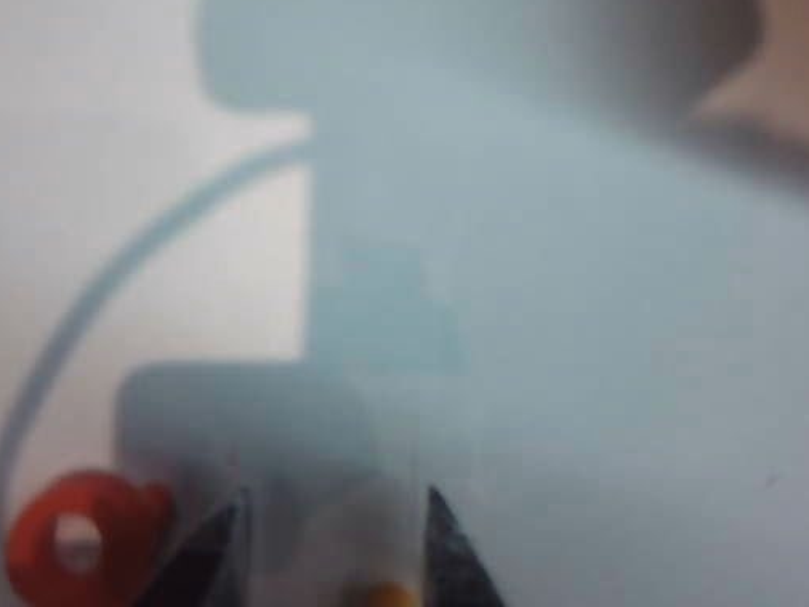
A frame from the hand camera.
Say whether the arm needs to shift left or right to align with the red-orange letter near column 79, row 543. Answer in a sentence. Relative to my fingers, the red-orange letter near column 79, row 543 is on my left.
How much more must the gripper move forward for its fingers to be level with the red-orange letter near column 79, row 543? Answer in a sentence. To be level with the red-orange letter near column 79, row 543, the gripper must still advance 0.008 m.
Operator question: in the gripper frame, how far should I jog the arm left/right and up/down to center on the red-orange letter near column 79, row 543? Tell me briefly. Move the gripper 0.042 m left and 0.021 m down.
